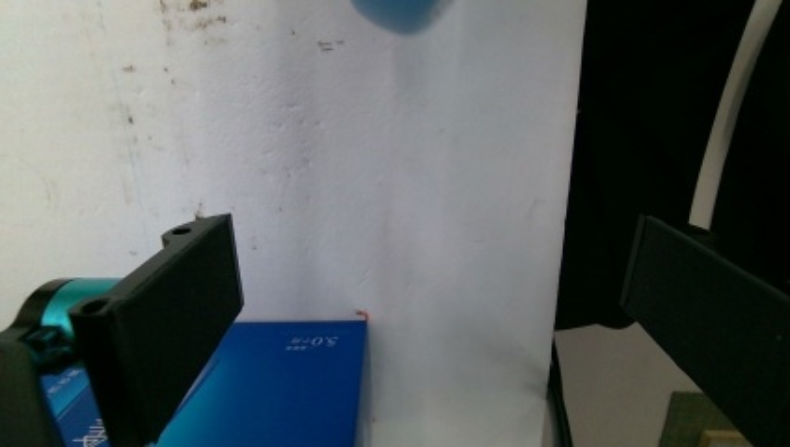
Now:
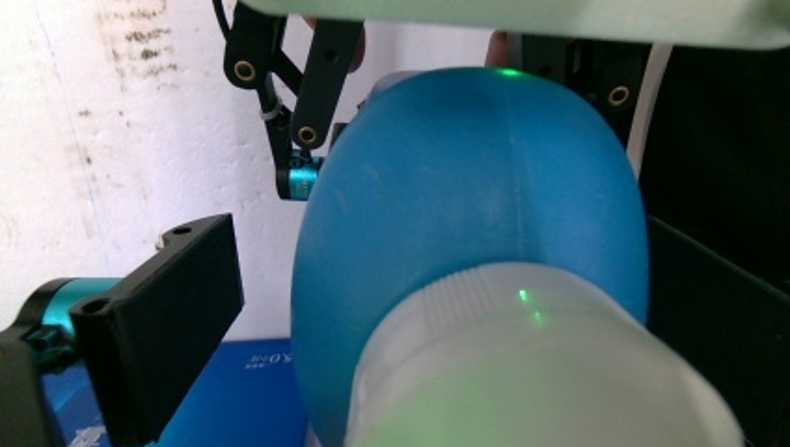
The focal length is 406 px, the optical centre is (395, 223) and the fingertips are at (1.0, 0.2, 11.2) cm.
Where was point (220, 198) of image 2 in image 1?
[265, 165]
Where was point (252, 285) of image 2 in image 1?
[293, 263]
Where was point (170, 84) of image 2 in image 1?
[218, 39]
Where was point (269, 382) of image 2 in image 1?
[312, 366]
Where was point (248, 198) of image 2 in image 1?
[295, 166]
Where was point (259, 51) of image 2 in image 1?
out of view
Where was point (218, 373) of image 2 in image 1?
[257, 354]
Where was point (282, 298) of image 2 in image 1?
[325, 278]
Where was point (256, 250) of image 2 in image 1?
[300, 223]
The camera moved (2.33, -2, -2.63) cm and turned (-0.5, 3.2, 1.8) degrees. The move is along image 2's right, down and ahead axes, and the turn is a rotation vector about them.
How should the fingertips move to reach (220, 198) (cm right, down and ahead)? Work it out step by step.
Same point in image 1: (265, 165)
Lens distortion: small
Corrected for the turn = (265, 165) rotated by (0.5, -3.2, -1.8) degrees = (237, 165)
Shift in y = 165 - 198 = -33 px
Pixels from centre = 165 - 223 = -58 px
Depth = (focal length · move down - pixels from centre · move ahead) / shift = (406 · (-2) - (-58) · (-2.63)) / (-33) = (-812 - 152.54) / (-33) = -964.54 / (-33) = 29.2 cm
Right of the camera = (x - centre x) · depth / focal length = (220 - 395) · 29.2 / 406 = -12.6 cm
Down from the camera = (y - centre y) · depth / focal length = (198 - 223) · 29.2 / 406 = -1.8 cm
Offset = (right, down, depth) - fingertips = (-12.6, -1.8, 29.2) - (1.0, 0.2, 11.2) = (-13.6, -2.0, 18.0) cm
Between the fingers? no
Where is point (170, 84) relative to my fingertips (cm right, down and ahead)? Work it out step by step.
Same point in image 1: (218, 39)
Lens distortion: small
Corrected for the turn = (218, 39) rotated by (0.5, -3.2, -1.8) degrees = (184, 36)
Shift in y = 36 - 84 = -48 px
Pixels from centre = 36 - 223 = -187 px
Depth = (focal length · move down - pixels from centre · move ahead) / shift = (406 · (-2) - (-187) · (-2.63)) / (-48) = (-812 - 491.81) / (-48) = -1303.81 / (-48) = 27.2 cm
Right of the camera ≈ -15.3 cm
Down from the camera ≈ -9.4 cm
Offset = (right, down, depth) - fingertips = (-15.3, -9.4, 27.2) - (1.0, 0.2, 11.2) = (-16.3, -9.6, 16.0) cm
Between the fingers? no
